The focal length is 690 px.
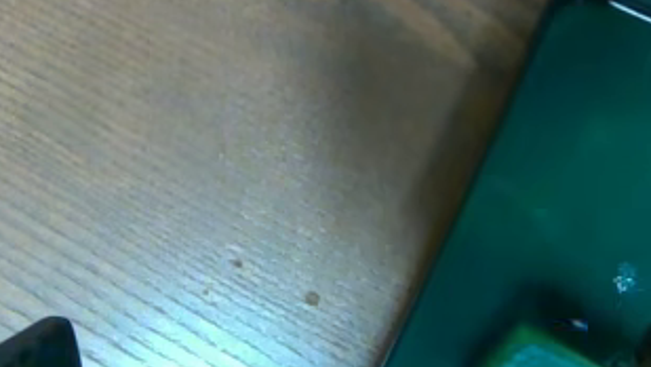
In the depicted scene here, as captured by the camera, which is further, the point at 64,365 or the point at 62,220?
the point at 62,220

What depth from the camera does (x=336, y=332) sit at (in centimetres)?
25.0

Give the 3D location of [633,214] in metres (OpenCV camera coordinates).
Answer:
(0.112, 0.011, 0.246)

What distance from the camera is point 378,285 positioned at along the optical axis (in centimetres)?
25.0

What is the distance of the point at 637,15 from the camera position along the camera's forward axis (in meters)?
0.250

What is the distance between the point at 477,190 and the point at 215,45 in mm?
111

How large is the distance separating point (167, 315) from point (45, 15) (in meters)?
0.122

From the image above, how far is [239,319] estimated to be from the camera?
251 mm

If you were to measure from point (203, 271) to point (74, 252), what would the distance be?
4.7 centimetres

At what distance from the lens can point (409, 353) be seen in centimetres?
24.6

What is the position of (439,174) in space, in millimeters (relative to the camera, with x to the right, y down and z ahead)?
(42, -4, 252)

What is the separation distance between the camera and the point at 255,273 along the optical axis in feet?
0.826

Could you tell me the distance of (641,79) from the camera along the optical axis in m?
0.249

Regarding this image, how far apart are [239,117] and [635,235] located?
15.1cm

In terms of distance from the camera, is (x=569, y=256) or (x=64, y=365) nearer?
(x=64, y=365)

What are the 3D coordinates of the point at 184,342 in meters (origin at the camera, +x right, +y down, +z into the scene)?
(-0.050, 0.056, 0.251)

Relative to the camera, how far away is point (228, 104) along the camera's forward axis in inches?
10.07

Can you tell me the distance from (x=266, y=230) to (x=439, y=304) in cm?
6.7

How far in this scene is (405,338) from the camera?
0.246 meters

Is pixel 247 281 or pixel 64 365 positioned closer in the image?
pixel 64 365

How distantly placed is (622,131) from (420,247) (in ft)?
0.284
